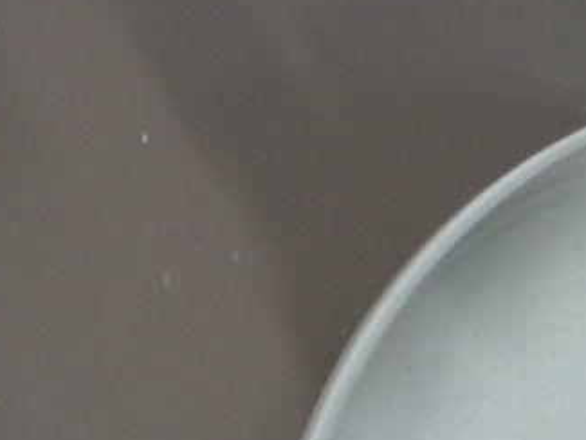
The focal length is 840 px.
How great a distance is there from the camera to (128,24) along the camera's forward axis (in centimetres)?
19.2

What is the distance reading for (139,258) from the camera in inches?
7.71

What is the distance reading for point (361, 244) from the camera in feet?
0.67

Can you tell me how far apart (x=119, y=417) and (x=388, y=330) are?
6.7 cm

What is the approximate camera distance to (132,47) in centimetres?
19.2

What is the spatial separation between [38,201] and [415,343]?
9.2 centimetres

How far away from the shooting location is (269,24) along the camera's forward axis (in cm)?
19.6

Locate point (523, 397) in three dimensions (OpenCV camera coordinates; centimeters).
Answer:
(5.2, 4.0, 19.8)

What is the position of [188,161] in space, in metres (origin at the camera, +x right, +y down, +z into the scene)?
(-0.025, -0.014, 0.196)

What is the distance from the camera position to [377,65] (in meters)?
0.20

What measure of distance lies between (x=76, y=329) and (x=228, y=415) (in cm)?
4.2

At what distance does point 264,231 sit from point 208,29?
0.05 metres

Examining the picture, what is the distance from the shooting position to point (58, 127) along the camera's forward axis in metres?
0.19

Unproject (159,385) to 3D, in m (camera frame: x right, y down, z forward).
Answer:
(-0.032, 0.039, 0.199)

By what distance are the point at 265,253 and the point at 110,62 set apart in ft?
0.19

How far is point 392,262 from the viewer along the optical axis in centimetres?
20.5

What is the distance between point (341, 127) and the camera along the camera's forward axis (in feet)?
0.66
